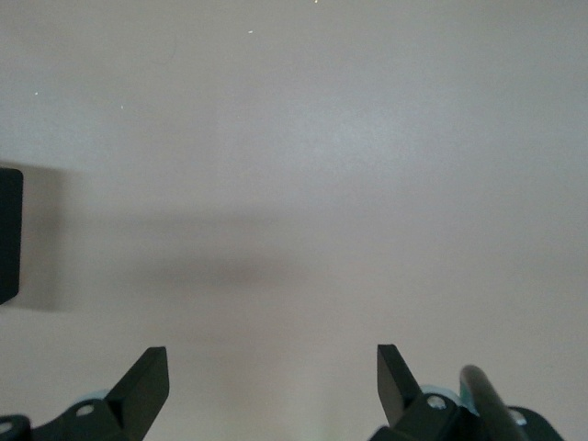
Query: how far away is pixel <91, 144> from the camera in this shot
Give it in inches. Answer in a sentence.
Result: Measured from the camera, pixel <91, 144> is 23 inches away.
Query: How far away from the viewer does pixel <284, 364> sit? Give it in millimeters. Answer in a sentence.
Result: Pixel <284, 364> lies at roughly 640 millimeters from the camera.
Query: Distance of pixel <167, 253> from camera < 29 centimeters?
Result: no
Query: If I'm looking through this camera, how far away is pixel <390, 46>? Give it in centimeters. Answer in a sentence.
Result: The camera is separated from pixel <390, 46> by 57 centimeters.
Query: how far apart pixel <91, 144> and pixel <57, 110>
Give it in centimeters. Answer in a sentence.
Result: The distance separating pixel <91, 144> and pixel <57, 110> is roughly 8 centimeters.
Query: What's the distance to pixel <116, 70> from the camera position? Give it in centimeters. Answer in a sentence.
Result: Pixel <116, 70> has a depth from the camera of 57 centimeters.
